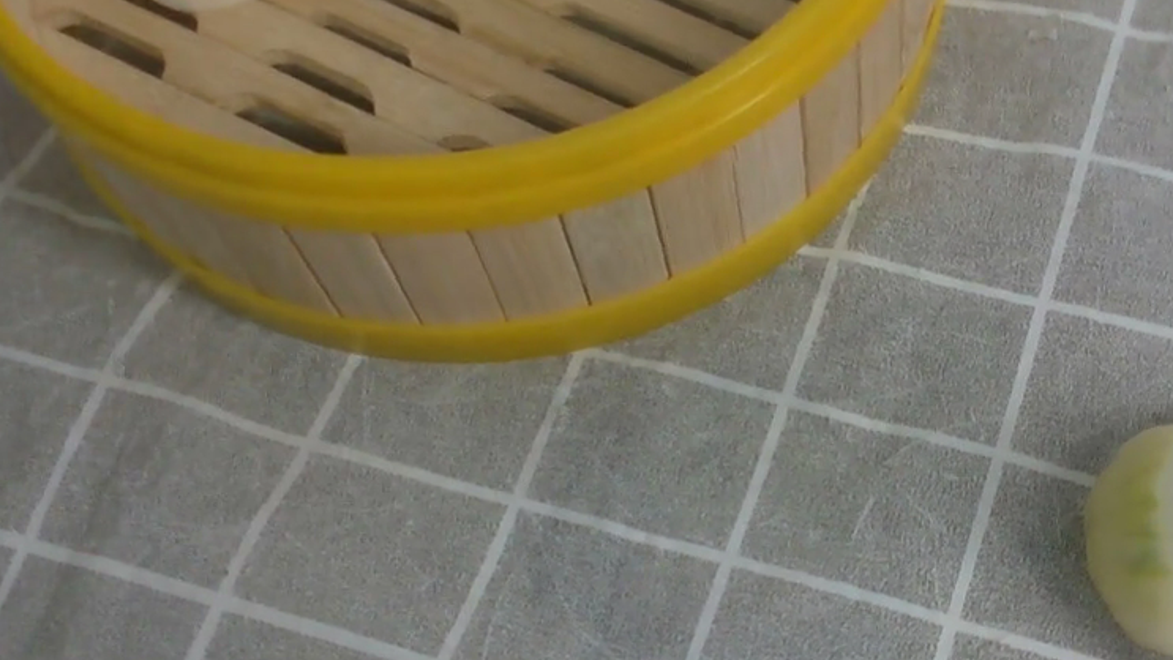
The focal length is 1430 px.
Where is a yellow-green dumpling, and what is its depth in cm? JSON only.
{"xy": [1153, 537], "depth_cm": 28.0}
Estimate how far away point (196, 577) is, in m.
0.310
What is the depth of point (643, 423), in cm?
32.0
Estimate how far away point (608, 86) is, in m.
0.332
